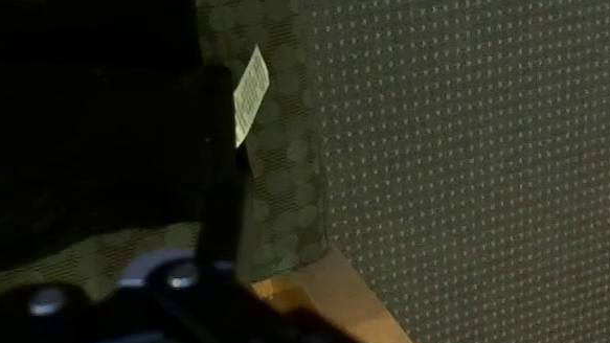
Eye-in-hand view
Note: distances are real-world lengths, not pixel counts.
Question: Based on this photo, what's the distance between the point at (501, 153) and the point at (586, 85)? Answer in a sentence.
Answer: The segment joining the point at (501, 153) and the point at (586, 85) has a length of 0.20 metres.

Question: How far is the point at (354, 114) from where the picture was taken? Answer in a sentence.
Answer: In camera coordinates, the point at (354, 114) has a depth of 1.21 metres.

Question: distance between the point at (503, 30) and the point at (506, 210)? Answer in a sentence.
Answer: A string stretched from the point at (503, 30) to the point at (506, 210) would measure 0.33 metres.

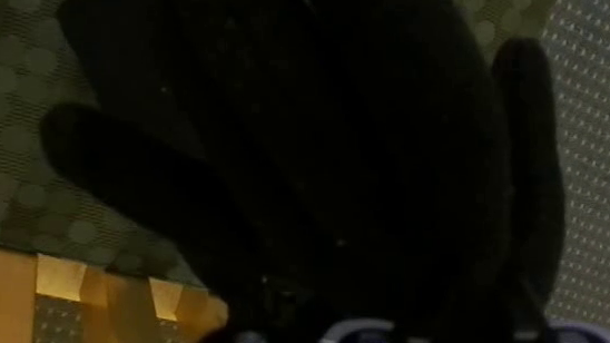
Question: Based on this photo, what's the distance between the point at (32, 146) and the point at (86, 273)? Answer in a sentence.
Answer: The segment joining the point at (32, 146) and the point at (86, 273) has a length of 0.08 metres.

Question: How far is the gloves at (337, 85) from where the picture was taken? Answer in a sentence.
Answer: In camera coordinates, the gloves at (337, 85) have a depth of 0.16 metres.

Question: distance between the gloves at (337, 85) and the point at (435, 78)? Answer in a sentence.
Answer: A string stretched from the gloves at (337, 85) to the point at (435, 78) would measure 0.02 metres.

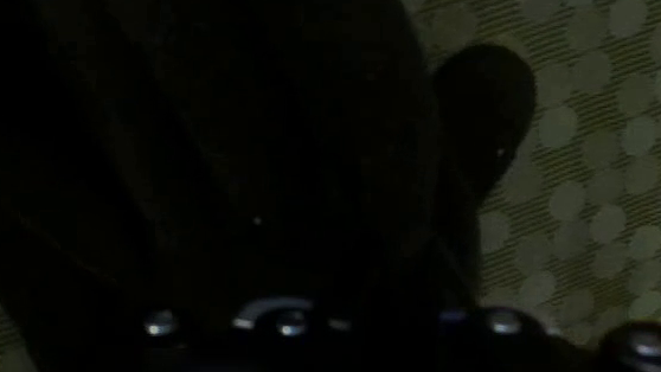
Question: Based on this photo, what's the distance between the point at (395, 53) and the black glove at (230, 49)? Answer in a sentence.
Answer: The segment joining the point at (395, 53) and the black glove at (230, 49) has a length of 0.03 metres.

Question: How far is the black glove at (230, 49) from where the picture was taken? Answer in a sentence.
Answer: In camera coordinates, the black glove at (230, 49) has a depth of 0.15 metres.

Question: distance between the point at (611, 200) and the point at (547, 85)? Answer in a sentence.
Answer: A string stretched from the point at (611, 200) to the point at (547, 85) would measure 0.05 metres.

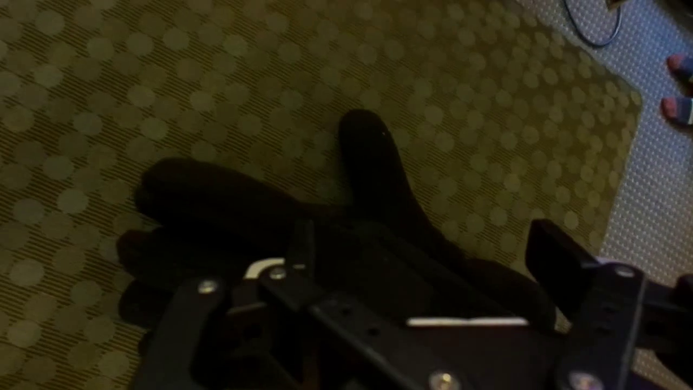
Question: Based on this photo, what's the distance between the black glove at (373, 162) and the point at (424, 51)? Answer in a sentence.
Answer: The segment joining the black glove at (373, 162) and the point at (424, 51) has a length of 0.10 metres.

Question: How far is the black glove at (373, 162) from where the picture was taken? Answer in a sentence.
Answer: In camera coordinates, the black glove at (373, 162) has a depth of 0.24 metres.

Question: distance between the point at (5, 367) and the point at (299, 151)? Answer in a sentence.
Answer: A string stretched from the point at (5, 367) to the point at (299, 151) would measure 0.19 metres.

